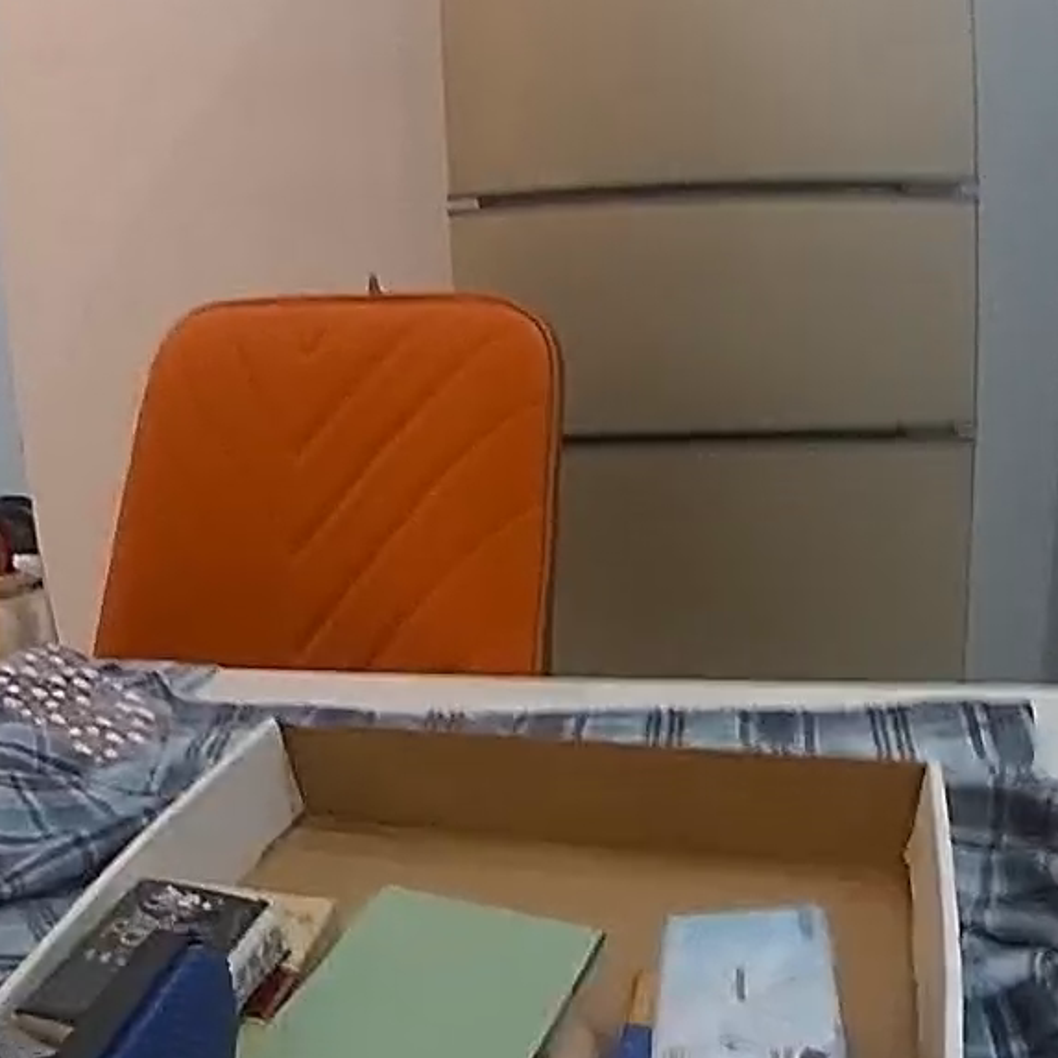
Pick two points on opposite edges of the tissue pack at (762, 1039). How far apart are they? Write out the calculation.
Real size ≈ 4.1 cm
Edges: (655, 1047), (843, 1034)
Size in pixels = √((843 − 655)² + (1047 − 1034)²) = 188 px
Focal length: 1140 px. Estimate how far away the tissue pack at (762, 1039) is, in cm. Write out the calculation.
Distance = focal length × real size ÷ size in pixels = 1140 × 4.1 ÷ 188 = 24.9 cm
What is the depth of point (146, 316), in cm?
159.5
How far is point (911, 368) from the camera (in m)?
1.08
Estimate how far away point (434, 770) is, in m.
0.40
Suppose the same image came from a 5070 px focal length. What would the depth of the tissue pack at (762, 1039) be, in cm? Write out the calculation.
Distance = focal length × real size ÷ size in pixels = 5070 × 4.1 ÷ 188 = 110.6 cm
